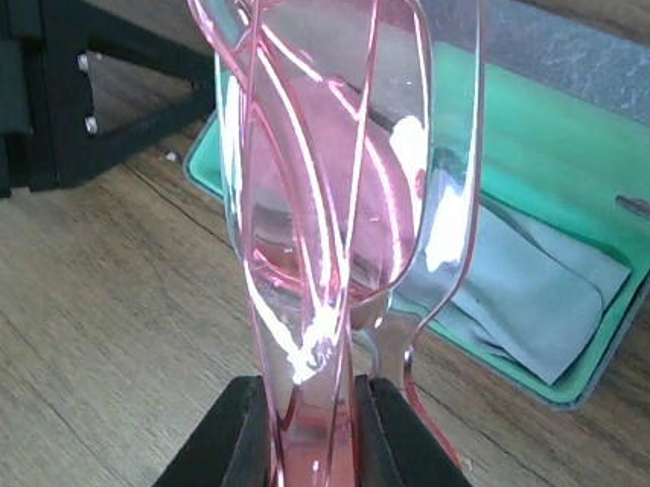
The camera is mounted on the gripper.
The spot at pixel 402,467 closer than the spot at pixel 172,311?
yes

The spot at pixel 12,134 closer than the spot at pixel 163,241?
yes

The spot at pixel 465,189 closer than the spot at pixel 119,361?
yes

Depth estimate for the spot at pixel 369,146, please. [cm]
9.6

